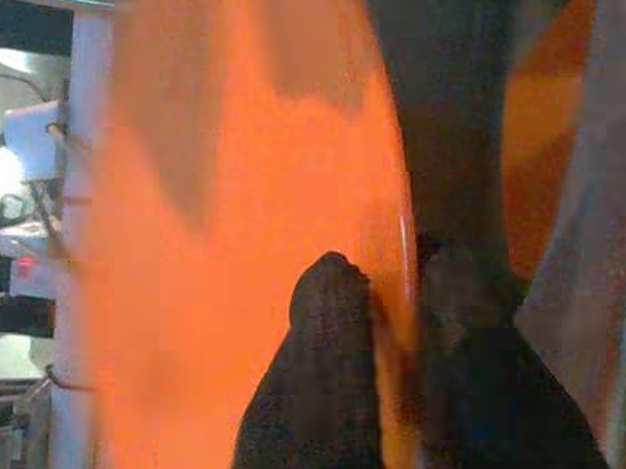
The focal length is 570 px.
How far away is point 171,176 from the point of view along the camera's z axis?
0.672 ft

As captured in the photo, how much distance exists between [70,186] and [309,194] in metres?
0.448

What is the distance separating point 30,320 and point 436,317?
60.6cm

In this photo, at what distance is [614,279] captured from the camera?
0.115 metres

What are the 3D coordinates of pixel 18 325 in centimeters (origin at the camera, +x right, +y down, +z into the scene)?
(-30.1, 9.4, 59.3)

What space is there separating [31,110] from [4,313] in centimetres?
22.1

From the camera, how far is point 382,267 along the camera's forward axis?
99 millimetres

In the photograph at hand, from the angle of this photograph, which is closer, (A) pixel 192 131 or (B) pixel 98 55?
(A) pixel 192 131

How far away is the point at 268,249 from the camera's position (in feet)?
0.488

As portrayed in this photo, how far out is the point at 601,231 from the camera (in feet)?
0.392

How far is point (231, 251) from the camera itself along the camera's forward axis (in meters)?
0.168

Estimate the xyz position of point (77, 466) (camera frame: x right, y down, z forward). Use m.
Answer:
(-0.224, 0.223, 0.548)

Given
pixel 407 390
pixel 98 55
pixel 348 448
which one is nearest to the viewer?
pixel 348 448

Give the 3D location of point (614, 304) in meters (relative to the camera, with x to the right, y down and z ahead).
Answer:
(0.063, 0.015, 0.115)

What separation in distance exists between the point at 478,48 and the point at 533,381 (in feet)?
1.526

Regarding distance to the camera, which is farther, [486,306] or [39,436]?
[39,436]

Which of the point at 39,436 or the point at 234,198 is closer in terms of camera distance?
the point at 234,198

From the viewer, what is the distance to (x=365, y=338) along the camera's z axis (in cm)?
7.3

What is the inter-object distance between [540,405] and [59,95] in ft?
1.745

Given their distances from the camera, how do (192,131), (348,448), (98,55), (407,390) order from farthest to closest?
(98,55)
(192,131)
(407,390)
(348,448)

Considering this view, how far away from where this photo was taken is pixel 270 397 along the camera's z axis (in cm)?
6.8

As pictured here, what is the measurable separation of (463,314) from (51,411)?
555 mm

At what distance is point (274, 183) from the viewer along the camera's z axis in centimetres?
14.6
